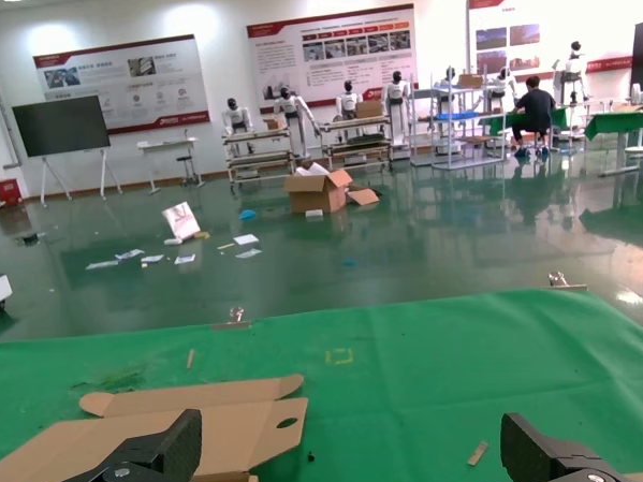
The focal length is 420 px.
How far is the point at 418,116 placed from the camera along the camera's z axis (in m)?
7.035

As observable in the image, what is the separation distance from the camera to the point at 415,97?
265.74 inches

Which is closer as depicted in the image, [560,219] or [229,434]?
[229,434]

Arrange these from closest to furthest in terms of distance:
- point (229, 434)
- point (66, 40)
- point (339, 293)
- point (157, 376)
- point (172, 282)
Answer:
point (229, 434) < point (157, 376) < point (339, 293) < point (172, 282) < point (66, 40)

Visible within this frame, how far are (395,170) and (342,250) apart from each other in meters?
3.479

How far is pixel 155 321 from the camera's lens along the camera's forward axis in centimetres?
267.4

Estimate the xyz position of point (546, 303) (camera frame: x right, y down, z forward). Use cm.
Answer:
(37.5, 10.4, 69.0)

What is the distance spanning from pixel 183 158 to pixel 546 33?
20.419 feet

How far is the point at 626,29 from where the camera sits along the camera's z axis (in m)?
6.416

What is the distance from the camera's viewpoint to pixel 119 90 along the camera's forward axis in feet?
22.137

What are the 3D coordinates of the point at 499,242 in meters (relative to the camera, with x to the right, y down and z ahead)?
(1.452, 0.009, 3.399)

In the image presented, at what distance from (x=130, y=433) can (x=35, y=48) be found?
7.925 metres

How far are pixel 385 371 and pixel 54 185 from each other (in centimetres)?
794.2

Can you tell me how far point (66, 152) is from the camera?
6.624 m

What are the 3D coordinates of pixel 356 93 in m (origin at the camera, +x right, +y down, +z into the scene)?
(0.614, -2.533, 7.234)

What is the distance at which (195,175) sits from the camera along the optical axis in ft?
23.957

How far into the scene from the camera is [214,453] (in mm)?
435

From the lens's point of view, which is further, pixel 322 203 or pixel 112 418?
pixel 322 203

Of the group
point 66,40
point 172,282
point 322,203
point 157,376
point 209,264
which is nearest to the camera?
point 157,376

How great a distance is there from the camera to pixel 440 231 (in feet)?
12.415

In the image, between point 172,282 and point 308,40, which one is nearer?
point 172,282

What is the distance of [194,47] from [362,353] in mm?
7315

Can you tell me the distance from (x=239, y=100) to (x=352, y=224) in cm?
406.8
